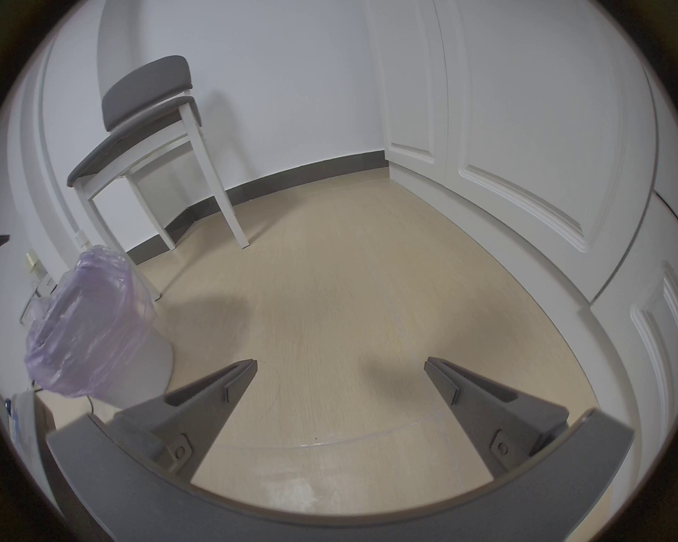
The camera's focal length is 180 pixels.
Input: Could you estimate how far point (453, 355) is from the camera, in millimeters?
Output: It's roughly 211 millimeters from the lens.
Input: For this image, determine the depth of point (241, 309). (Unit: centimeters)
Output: 33.6 centimeters, roughly.
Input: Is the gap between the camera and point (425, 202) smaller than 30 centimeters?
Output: nope
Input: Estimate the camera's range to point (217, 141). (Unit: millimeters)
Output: It's 657 millimeters away.
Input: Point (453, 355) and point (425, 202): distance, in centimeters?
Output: ~48.9 centimeters
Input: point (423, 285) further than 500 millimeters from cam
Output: nope
